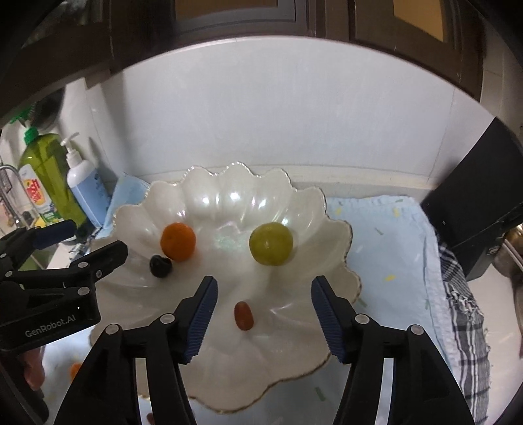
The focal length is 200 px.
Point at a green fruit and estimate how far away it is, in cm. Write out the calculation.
Pixel: (271, 239)
Opposite edges: (249, 244), (293, 244)
Apparent span = 293 - 249 = 44 px
Physical span ≈ 4.7 cm
Depth = focal length · physical span / apparent span = 200 · 4.7 / 44 = 21.4 cm
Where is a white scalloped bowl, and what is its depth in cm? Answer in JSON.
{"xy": [237, 365], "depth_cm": 13.7}
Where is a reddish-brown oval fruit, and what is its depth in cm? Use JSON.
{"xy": [244, 317], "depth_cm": 17.3}
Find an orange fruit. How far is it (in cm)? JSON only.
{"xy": [178, 238], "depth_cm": 21.9}
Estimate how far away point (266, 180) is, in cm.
26.4
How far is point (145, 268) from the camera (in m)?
0.22
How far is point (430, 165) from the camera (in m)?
0.26
